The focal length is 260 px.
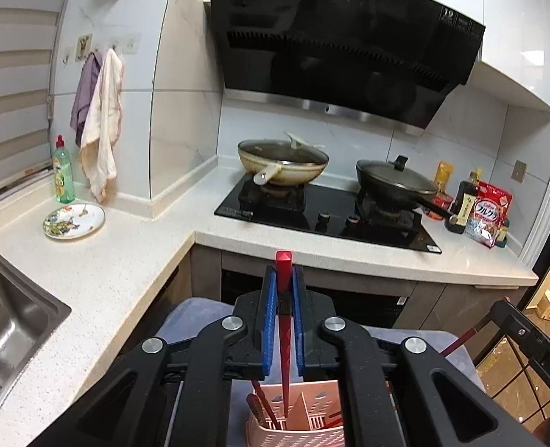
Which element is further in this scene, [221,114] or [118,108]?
[221,114]

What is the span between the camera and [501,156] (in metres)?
0.961

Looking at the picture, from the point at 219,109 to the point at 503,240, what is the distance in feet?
4.756

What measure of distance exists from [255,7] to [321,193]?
757mm

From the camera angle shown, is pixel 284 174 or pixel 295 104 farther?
pixel 295 104

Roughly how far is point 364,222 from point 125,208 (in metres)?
0.777

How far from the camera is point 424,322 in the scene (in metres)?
0.781

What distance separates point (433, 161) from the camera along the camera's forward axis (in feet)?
3.518

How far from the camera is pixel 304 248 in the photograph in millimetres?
692

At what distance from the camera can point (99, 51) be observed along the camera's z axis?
491 millimetres

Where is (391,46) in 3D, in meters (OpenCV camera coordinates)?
(0.360, -0.544, 0.615)

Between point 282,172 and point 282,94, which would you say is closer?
point 282,172

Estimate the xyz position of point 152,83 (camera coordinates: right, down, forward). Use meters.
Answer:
(-0.312, -0.342, 0.533)

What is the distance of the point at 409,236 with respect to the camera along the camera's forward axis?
32.42 inches

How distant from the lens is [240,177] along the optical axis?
1.110 meters

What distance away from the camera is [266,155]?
801 millimetres

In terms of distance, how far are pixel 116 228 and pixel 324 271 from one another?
58.4 cm

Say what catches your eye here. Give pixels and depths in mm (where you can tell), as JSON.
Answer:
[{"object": "patterned plate", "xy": [74, 220], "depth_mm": 587}, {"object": "green soap bottle", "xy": [63, 171], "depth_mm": 625}, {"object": "cereal bag", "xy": [487, 213], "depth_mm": 838}, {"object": "blue-grey padded seat", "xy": [194, 319], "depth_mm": 493}, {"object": "pink slotted utensil holder", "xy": [296, 434]}, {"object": "red chopstick", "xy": [284, 336]}]
